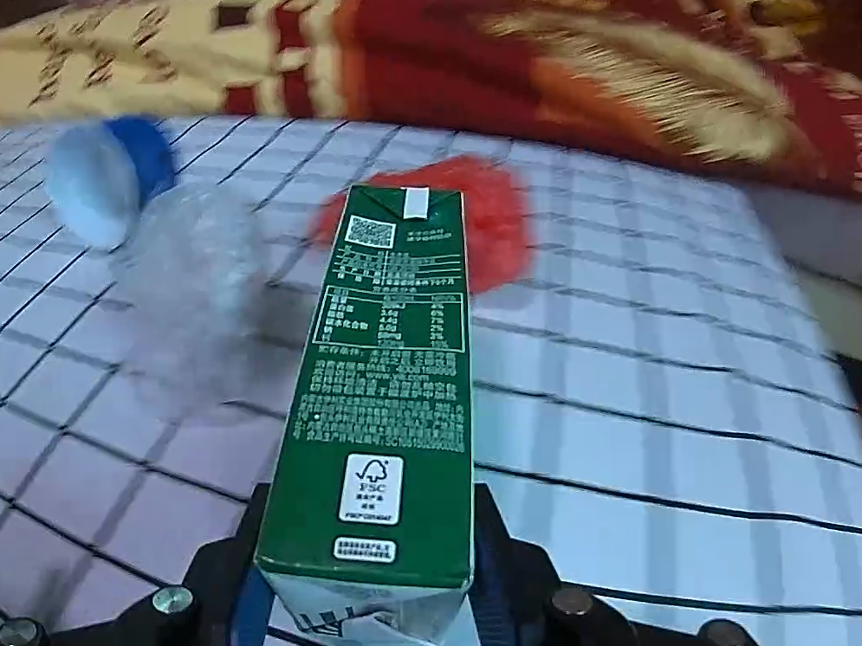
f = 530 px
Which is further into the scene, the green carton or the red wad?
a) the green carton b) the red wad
b
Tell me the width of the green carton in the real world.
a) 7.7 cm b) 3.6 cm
b
